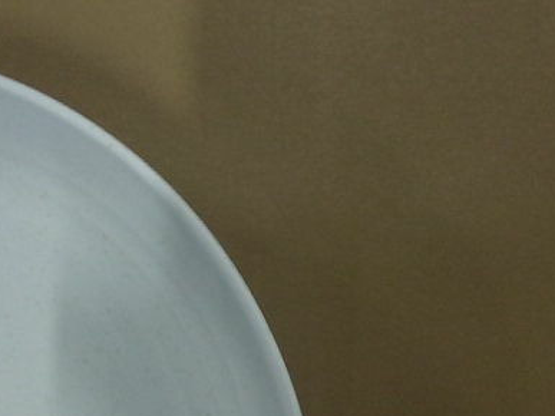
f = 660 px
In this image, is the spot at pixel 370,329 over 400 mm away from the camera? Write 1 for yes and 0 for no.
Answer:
0
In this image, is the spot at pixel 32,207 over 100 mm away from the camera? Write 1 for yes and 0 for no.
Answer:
1
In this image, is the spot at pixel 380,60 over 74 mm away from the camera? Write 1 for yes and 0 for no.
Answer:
1
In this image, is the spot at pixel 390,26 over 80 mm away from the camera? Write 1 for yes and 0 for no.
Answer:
1
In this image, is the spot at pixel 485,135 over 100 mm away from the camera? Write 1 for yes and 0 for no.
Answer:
1
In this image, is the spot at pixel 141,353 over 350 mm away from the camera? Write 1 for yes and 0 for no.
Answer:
0
